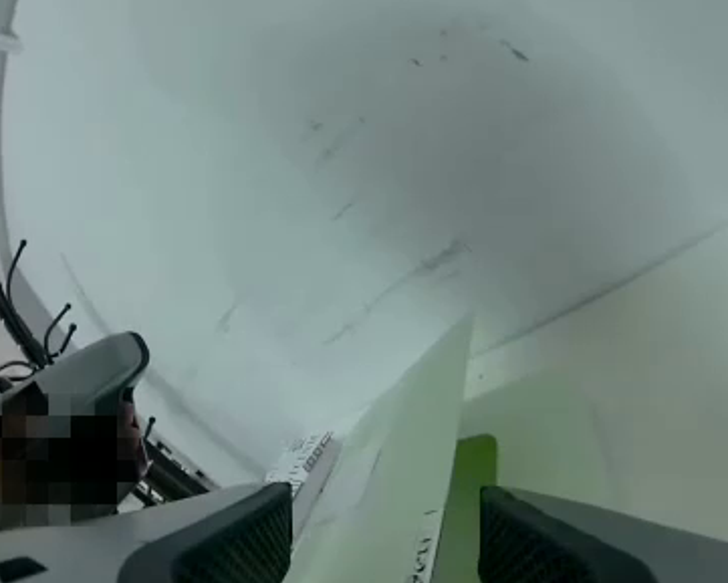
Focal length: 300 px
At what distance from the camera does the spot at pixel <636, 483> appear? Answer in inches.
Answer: 5.4 inches or so.
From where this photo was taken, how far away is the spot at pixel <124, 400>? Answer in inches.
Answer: 5.9 inches.
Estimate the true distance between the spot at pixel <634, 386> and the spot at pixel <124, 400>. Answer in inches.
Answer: It comes to 14.6 inches.
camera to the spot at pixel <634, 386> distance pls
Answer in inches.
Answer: Around 7.5 inches.
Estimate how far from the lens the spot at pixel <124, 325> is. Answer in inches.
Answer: Close to 28.6 inches.
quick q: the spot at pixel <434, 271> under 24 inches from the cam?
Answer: yes
